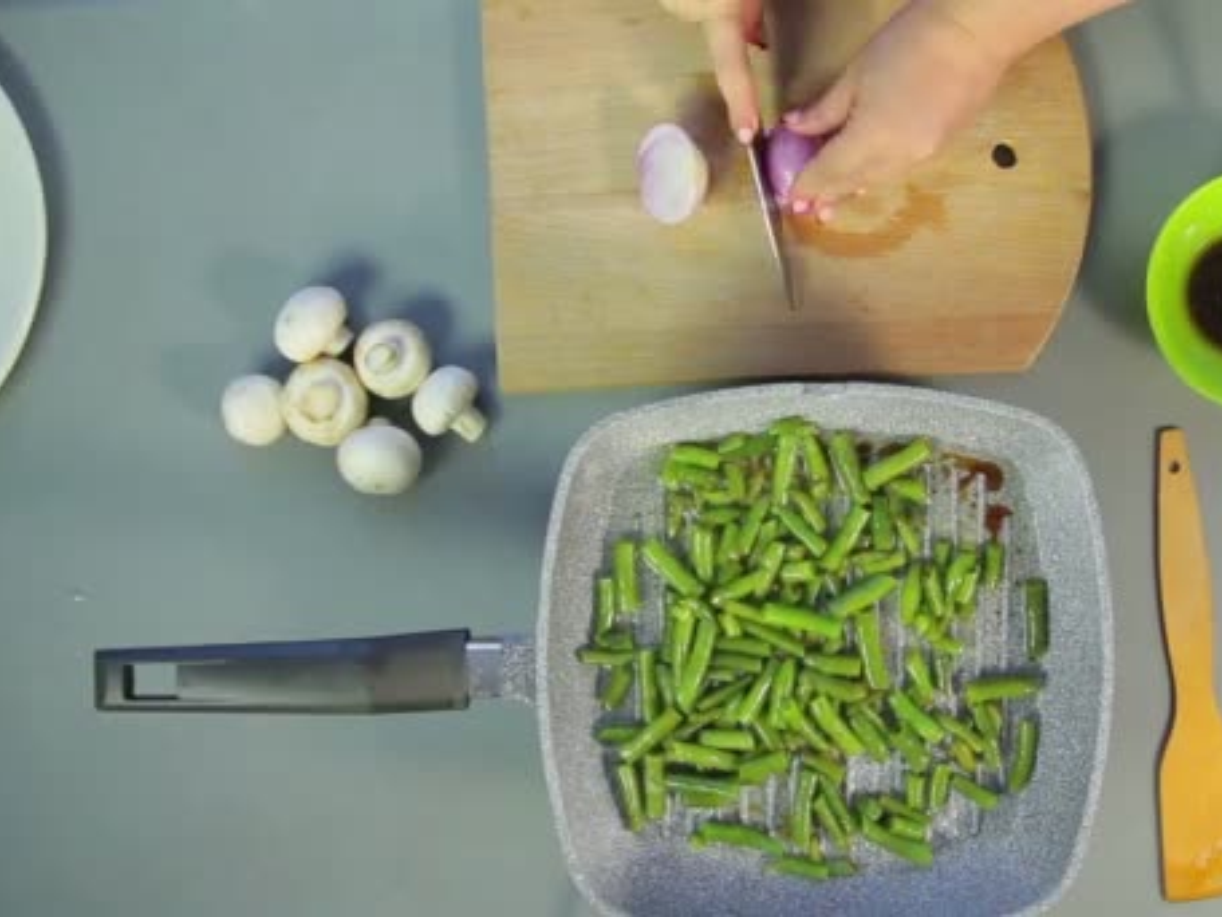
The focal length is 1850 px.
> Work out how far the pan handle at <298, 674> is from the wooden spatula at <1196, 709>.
46.6 centimetres
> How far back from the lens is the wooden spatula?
98.6 centimetres
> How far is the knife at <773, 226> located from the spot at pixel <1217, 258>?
23.5 centimetres
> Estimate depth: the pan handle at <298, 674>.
88.9 centimetres
